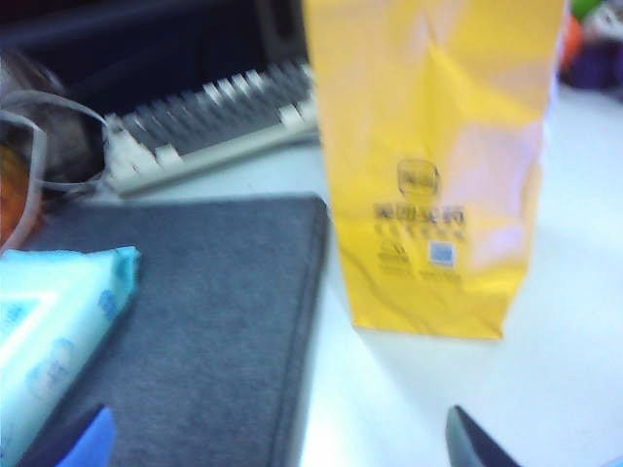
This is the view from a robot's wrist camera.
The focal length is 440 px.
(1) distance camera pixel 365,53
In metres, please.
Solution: 0.180m
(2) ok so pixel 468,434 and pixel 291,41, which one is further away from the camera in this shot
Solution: Pixel 291,41
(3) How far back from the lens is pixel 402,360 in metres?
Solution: 0.272m
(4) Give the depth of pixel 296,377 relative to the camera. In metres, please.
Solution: 0.261m
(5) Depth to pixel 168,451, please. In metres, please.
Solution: 0.228m
